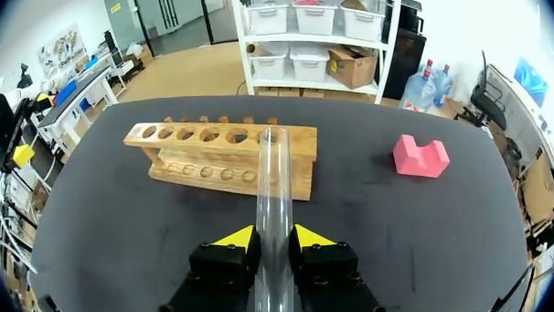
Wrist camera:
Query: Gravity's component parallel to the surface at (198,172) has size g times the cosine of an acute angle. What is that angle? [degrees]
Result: About 81°
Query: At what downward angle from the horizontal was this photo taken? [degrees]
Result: About 51°
